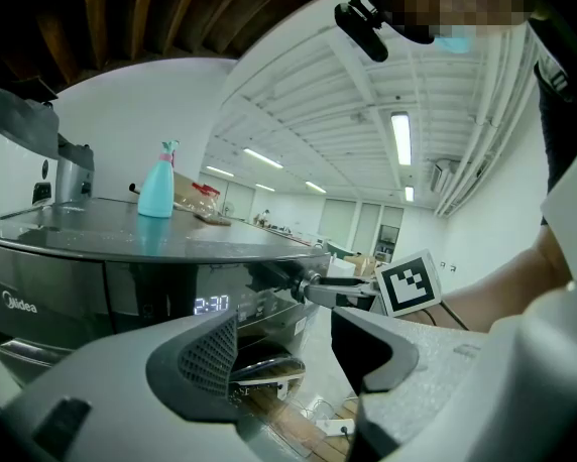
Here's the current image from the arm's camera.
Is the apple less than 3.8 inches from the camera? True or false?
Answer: I can't answer that: there isn't an apple in the photo.
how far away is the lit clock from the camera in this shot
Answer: about 5.5 inches
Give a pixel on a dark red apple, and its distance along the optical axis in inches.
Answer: I don't see the dark red apple anywhere in the frame.
